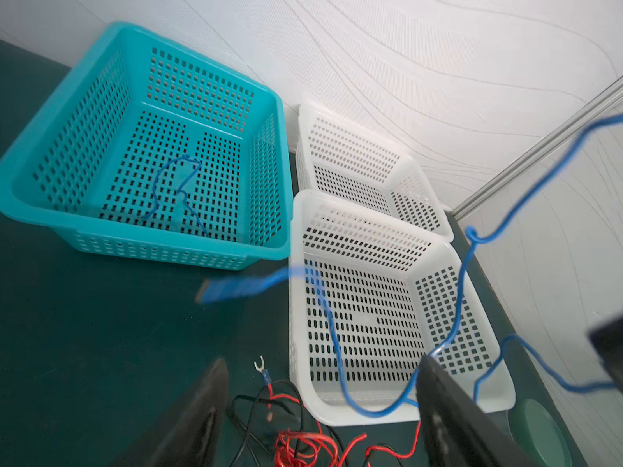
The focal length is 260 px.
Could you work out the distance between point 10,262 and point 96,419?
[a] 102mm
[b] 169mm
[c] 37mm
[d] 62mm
[b]
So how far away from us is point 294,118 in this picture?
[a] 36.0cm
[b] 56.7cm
[b]
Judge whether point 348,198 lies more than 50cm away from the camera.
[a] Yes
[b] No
[a]
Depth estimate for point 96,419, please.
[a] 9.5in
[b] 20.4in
[a]
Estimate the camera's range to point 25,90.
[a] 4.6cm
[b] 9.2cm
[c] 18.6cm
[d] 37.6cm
[d]
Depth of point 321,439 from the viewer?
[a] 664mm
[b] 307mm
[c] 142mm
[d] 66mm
[b]
